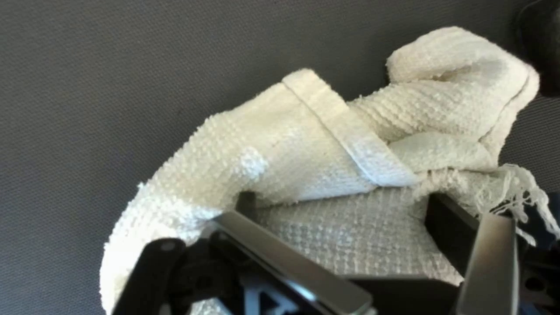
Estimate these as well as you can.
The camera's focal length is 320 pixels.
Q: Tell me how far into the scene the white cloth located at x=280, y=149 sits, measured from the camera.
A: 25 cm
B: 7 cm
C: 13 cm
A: C
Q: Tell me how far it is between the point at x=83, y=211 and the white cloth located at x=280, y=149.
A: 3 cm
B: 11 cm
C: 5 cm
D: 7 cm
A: B
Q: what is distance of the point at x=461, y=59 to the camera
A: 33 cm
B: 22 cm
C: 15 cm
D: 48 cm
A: C
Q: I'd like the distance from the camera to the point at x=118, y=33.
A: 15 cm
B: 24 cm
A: A
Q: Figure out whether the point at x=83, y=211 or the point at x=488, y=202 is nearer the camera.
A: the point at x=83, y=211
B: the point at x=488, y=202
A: B
